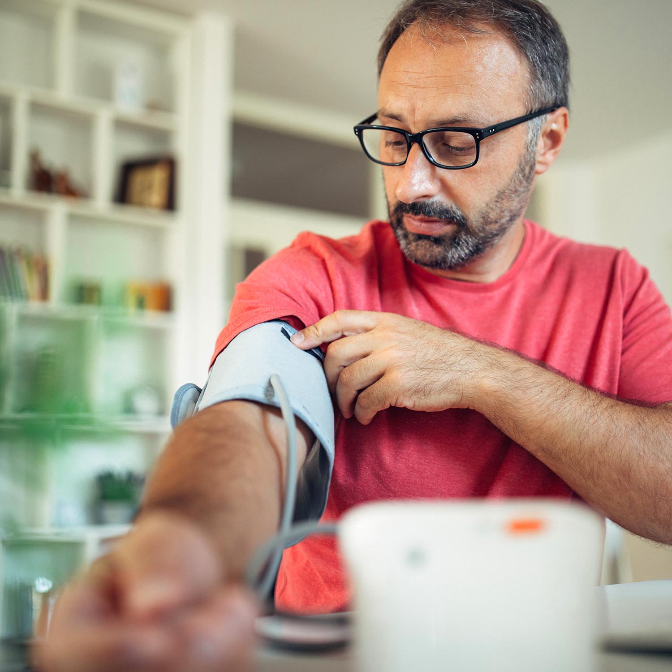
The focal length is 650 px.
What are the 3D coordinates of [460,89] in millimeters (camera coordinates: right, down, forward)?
(198, -391, 1038)

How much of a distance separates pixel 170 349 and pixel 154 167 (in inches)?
38.2

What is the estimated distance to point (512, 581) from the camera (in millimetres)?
323

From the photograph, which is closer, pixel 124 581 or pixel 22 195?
pixel 124 581

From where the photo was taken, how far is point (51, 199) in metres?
3.18

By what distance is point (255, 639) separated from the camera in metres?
0.31

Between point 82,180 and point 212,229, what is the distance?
745mm

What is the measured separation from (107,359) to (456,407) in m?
2.49

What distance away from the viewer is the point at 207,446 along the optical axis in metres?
0.54

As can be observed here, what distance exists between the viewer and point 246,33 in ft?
12.4

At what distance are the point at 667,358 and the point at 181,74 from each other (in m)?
3.26

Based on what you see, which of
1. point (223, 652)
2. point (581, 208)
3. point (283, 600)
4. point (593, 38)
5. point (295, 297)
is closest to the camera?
point (223, 652)

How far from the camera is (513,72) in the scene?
3.60ft

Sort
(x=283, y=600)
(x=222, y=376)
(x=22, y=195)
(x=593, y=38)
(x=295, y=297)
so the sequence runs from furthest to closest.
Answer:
1. (x=593, y=38)
2. (x=22, y=195)
3. (x=283, y=600)
4. (x=295, y=297)
5. (x=222, y=376)

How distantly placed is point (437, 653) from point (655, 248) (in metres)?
5.59

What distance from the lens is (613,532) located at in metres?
4.25

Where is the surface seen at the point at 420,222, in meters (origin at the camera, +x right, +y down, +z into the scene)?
(0.14, -0.19, 1.10)

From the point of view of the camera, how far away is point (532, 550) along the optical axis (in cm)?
33

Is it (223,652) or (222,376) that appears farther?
(222,376)

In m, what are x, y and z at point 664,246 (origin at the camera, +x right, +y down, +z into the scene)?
(2.61, -0.71, 5.19)

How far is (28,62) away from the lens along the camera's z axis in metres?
3.45

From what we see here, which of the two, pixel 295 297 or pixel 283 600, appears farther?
pixel 283 600

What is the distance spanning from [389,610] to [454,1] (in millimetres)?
1053
